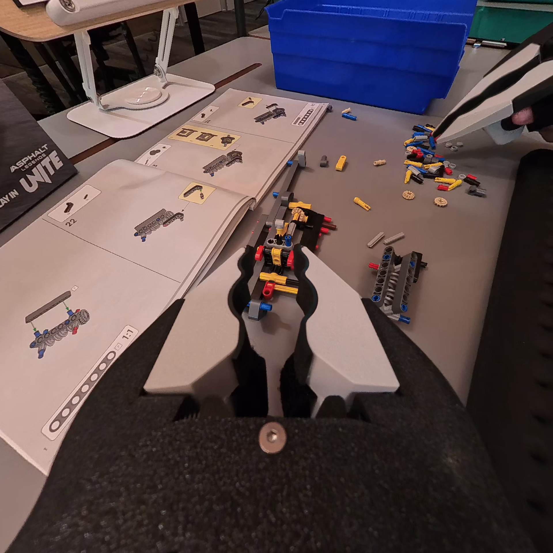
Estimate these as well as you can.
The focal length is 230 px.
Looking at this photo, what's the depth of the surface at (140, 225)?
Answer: 24.0cm
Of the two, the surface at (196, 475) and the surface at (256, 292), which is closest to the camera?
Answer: The surface at (196, 475)
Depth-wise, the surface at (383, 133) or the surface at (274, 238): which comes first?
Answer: The surface at (274, 238)
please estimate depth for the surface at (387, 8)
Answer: 42.6cm
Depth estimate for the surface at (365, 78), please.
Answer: 36.2cm
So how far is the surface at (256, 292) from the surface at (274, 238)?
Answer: 5.8cm
